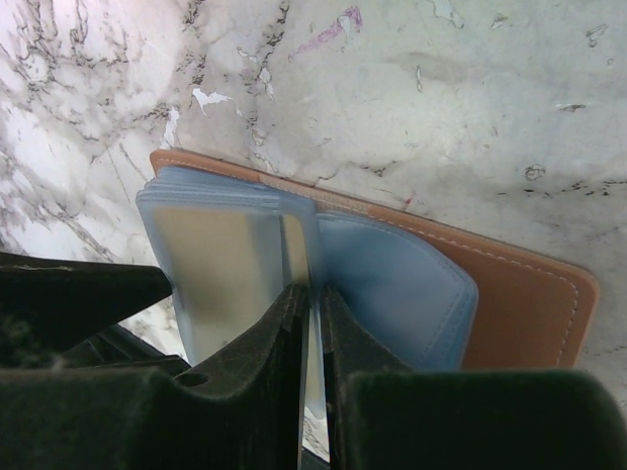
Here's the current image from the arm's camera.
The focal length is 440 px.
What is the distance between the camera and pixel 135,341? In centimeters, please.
approximately 34.8 cm
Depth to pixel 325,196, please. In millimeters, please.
approximately 133 mm
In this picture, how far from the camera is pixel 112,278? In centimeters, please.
approximately 15.3 cm
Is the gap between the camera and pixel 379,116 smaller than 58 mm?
no
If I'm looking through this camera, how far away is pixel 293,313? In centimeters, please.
approximately 11.4 cm
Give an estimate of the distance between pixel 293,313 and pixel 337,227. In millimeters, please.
approximately 31 mm
